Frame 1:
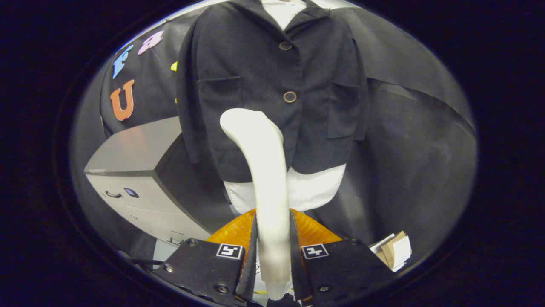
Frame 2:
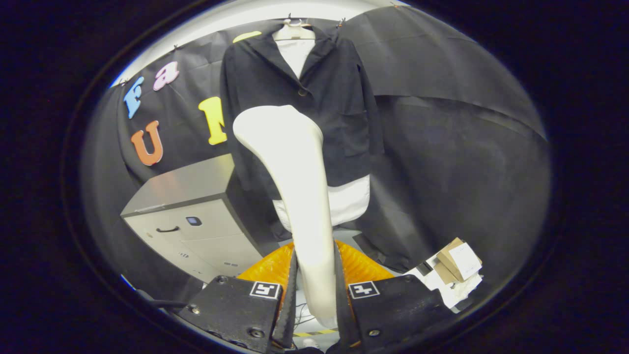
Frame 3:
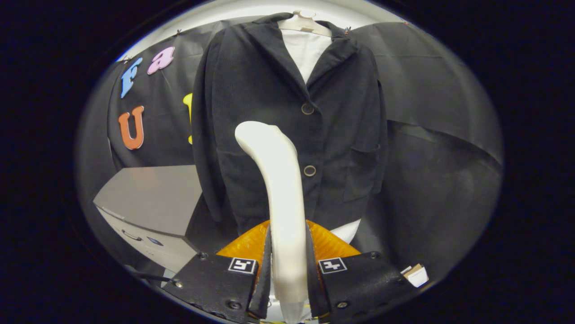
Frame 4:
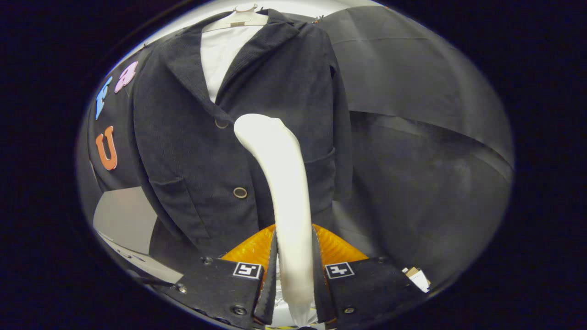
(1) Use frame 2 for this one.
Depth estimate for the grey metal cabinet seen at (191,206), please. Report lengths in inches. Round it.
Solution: 11 in
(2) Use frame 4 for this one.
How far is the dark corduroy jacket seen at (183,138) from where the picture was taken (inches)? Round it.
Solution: 6 in
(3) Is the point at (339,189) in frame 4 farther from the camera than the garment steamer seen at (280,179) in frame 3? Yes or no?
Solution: yes
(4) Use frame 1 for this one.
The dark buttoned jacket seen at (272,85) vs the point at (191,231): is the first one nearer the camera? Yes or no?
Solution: yes
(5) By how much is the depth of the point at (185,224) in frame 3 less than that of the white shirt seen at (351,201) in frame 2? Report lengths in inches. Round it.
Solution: 13 in
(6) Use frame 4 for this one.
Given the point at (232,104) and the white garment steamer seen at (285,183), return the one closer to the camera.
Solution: the white garment steamer seen at (285,183)
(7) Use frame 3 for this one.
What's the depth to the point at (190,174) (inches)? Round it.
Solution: 13 in
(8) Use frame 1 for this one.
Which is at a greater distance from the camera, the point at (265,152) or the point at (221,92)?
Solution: the point at (221,92)
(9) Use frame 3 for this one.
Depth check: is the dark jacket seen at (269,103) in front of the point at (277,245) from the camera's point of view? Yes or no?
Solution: no
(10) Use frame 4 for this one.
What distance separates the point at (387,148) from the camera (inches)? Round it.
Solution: 17 in
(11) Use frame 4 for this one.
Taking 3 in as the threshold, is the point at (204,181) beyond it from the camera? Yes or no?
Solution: yes
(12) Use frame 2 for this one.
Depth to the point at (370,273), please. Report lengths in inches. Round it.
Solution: 3 in
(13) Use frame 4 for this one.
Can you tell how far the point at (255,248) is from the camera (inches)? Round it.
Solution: 4 in
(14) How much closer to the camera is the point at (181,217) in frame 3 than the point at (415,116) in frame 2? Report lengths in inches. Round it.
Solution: 12 in
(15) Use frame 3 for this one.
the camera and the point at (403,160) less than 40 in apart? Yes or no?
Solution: yes
